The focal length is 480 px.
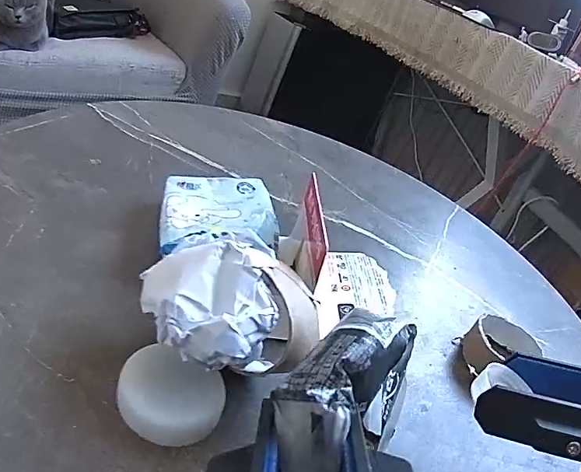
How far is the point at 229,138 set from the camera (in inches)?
15.03

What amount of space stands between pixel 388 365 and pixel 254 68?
169.0 centimetres

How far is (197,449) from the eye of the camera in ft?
0.506

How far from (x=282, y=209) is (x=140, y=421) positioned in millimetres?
189

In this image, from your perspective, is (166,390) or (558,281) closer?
(166,390)

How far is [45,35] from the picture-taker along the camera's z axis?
2.869 ft

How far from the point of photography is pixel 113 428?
14.8 centimetres

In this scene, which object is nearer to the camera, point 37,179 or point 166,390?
point 166,390

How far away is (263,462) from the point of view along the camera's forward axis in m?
0.089

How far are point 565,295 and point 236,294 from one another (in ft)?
3.894

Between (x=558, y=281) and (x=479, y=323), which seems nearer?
(x=479, y=323)

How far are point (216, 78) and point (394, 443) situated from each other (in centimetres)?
103.8

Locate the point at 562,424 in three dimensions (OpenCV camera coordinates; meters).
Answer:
(0.090, 0.060, 0.131)

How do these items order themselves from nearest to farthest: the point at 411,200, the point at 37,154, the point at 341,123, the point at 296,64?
1. the point at 37,154
2. the point at 411,200
3. the point at 296,64
4. the point at 341,123

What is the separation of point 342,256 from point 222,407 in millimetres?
134

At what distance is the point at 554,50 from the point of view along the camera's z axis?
0.856m

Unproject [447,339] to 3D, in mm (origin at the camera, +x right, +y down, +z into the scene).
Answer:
(91, 58, 260)

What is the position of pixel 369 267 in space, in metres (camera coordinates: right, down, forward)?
(0.044, 0.018, 0.265)

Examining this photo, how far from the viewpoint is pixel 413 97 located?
169.5 centimetres

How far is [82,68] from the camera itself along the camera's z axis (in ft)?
2.957

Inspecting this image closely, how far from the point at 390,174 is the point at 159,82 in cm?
75.6

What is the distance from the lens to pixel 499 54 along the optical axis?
921 millimetres

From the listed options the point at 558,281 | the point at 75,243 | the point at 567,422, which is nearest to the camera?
the point at 567,422
